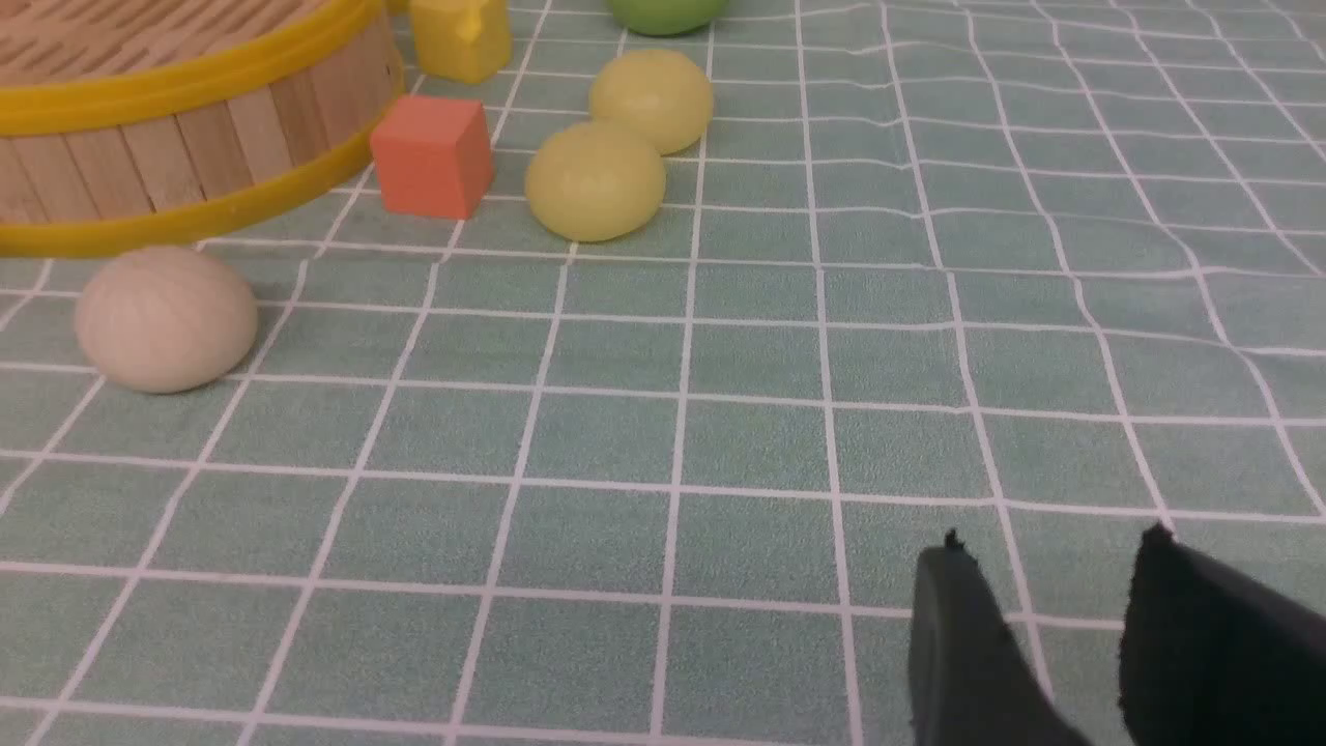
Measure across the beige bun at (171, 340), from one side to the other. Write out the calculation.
Physical size ≈ 4.9 cm
Edge pixels: (151, 248), (182, 390)
Size in the image = sqrt((182 - 151)^2 + (390 - 248)^2) = 145 px
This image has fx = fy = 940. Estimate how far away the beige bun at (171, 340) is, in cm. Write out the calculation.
Distance = focal length * physical size / size in the image = 940 * 4.9 / 145 = 31.8 cm
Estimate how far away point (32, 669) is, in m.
0.250
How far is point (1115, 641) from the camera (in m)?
0.246
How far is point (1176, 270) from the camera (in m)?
0.362
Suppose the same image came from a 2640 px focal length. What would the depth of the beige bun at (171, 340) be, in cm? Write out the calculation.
Distance = focal length * physical size / size in the image = 2640 * 4.9 / 145 = 89.2 cm
